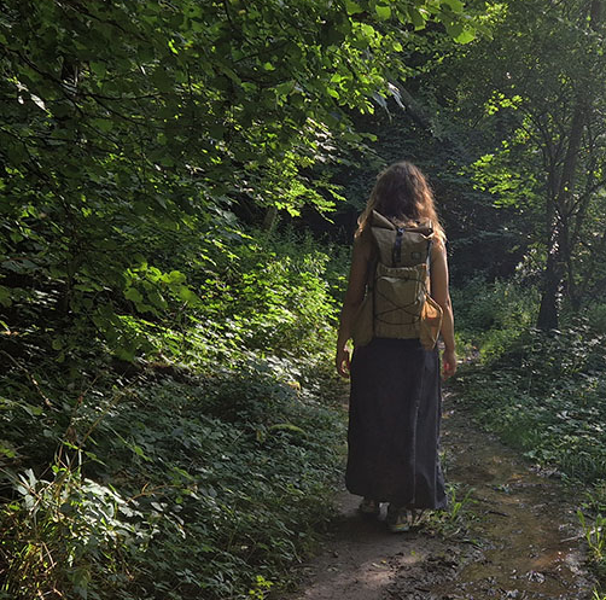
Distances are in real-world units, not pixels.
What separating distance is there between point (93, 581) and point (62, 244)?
1676mm

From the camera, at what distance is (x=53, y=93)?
2.87 m

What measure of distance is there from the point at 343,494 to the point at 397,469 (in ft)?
2.80

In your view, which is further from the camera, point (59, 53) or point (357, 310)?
point (357, 310)

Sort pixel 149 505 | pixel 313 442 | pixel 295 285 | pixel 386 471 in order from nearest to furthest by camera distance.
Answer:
pixel 149 505 → pixel 386 471 → pixel 313 442 → pixel 295 285

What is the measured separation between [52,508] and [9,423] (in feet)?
2.64

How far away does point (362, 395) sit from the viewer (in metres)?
4.86

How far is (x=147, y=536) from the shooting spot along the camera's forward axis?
3524mm

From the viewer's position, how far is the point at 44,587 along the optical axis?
112 inches

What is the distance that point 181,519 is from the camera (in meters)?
3.98

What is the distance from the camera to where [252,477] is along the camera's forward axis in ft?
16.2

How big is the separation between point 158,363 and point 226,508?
2.49 m

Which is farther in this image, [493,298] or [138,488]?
[493,298]

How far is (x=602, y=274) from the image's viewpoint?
16545 mm

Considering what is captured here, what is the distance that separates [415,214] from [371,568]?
8.19 ft

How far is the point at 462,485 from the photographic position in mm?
6045

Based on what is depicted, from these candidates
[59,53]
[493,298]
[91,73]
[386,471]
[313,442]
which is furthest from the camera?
[493,298]

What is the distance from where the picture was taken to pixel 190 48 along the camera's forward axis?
2.98 meters

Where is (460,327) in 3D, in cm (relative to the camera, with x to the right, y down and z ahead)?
(379, 73, 1646)

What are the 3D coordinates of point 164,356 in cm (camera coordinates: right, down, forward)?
(-130, 54, 604)

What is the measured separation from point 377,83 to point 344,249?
44.0 feet

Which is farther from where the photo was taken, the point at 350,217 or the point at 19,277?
the point at 350,217

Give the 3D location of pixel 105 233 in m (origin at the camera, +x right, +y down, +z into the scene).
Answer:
(-0.96, -0.32, 3.16)
